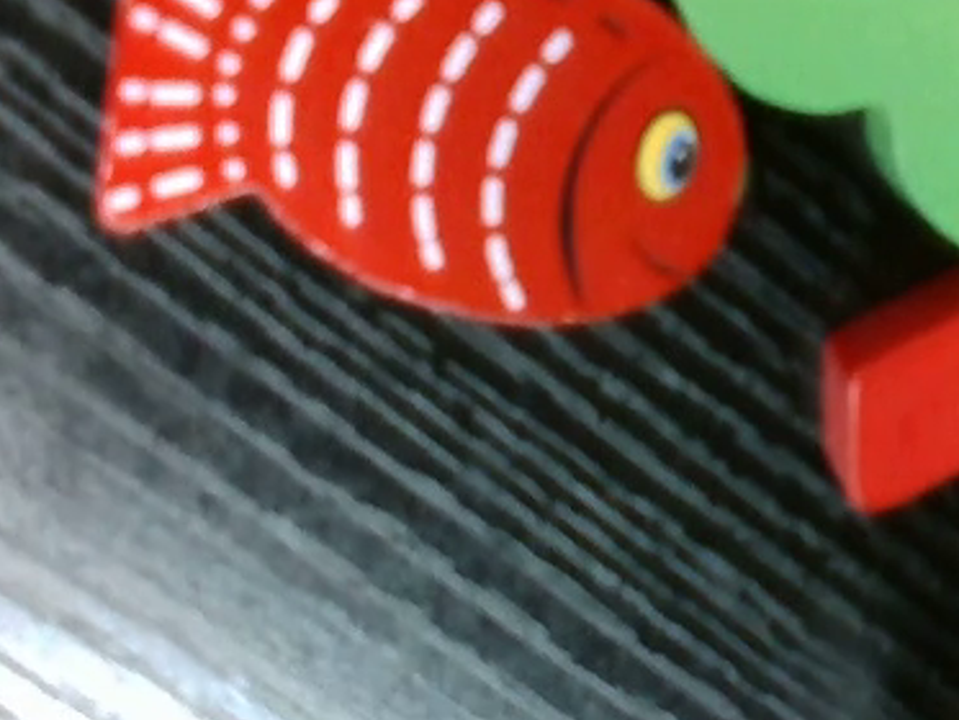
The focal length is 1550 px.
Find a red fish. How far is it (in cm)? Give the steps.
Pixel: (420, 122)
Edges: (112, 51), (744, 182)
Apparent span = sqrt((744 - 112)^2 + (182 - 51)^2) = 645 px
Real span: about 3.8 cm
Distance from the camera = focal length * real span / apparent span = 1550 * 3.8 / 645 = 9.1 cm
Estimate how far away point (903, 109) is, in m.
0.094
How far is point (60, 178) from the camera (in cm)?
10.6
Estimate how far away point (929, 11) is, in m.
0.092
